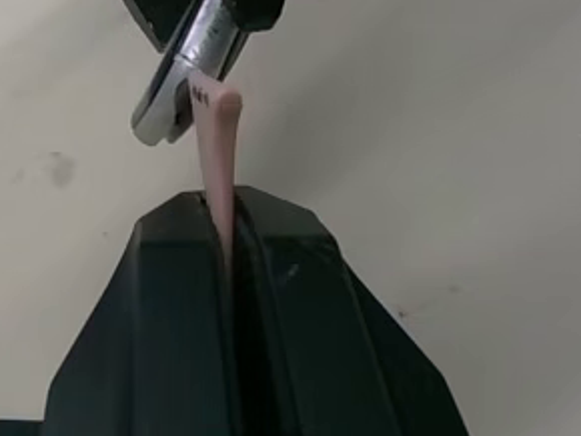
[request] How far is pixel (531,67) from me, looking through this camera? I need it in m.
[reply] Roughly 0.202 m.
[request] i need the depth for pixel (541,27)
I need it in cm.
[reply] The camera is 20.7 cm from pixel (541,27).
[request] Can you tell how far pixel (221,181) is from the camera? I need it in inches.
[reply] Around 3.5 in.
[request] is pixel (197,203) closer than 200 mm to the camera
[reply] Yep.
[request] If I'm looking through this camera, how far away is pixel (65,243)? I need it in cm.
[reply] About 23.8 cm.
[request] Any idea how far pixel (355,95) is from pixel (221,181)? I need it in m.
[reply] Somewhere around 0.137 m.
